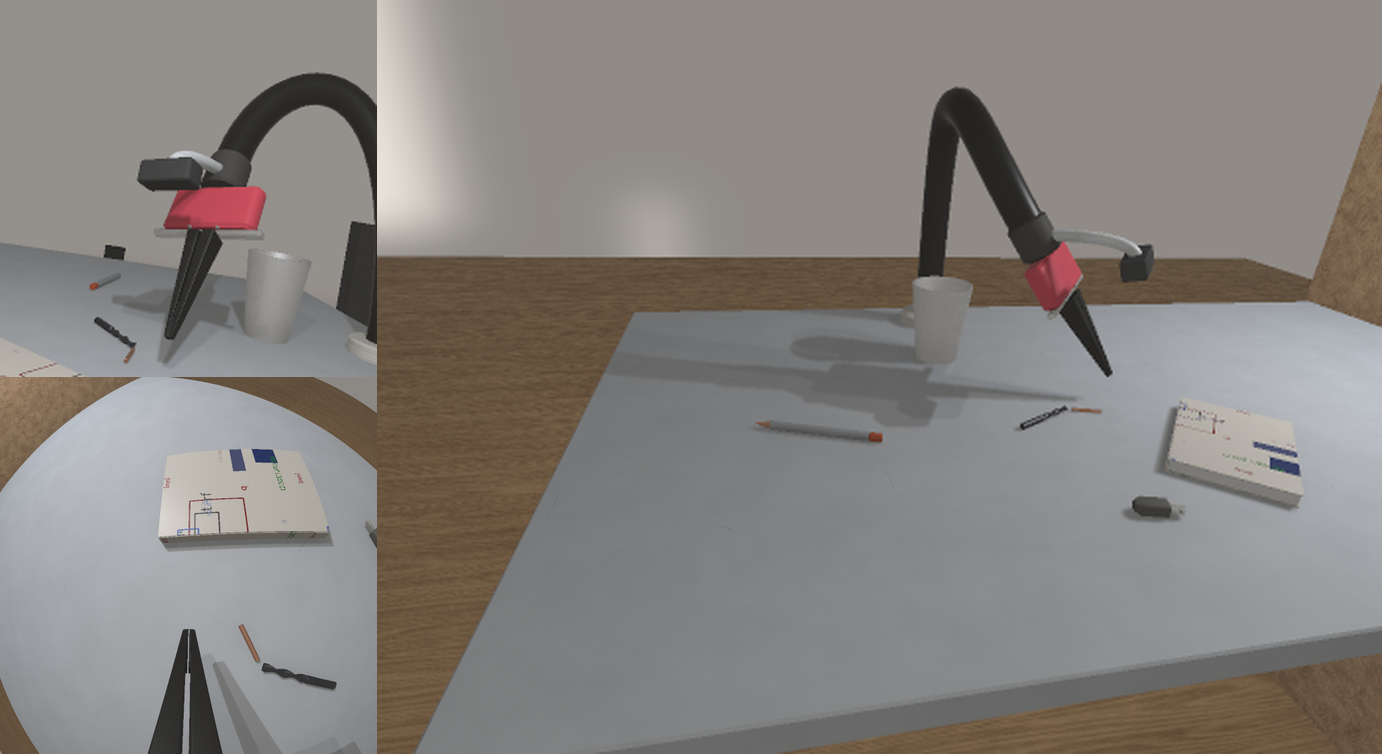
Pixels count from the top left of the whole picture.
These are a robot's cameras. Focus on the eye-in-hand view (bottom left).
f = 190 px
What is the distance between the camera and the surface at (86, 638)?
0.184 meters
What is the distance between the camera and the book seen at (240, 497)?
0.183 meters
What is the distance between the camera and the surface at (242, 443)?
0.226 meters
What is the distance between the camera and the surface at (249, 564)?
0.176 meters
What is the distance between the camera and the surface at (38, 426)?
0.350 meters
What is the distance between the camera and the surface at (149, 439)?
0.264 meters
